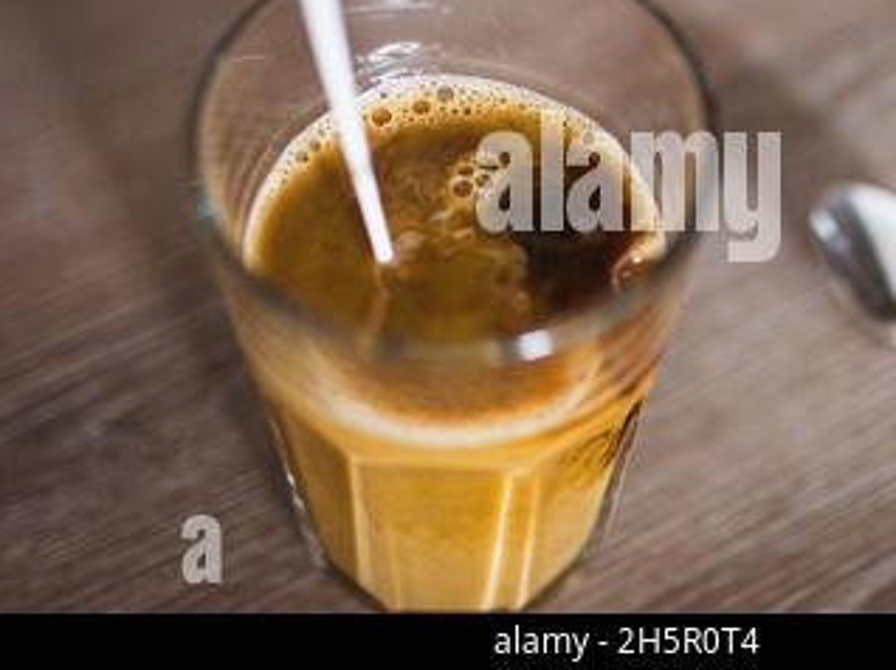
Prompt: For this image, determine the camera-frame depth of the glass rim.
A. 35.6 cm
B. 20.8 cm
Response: A

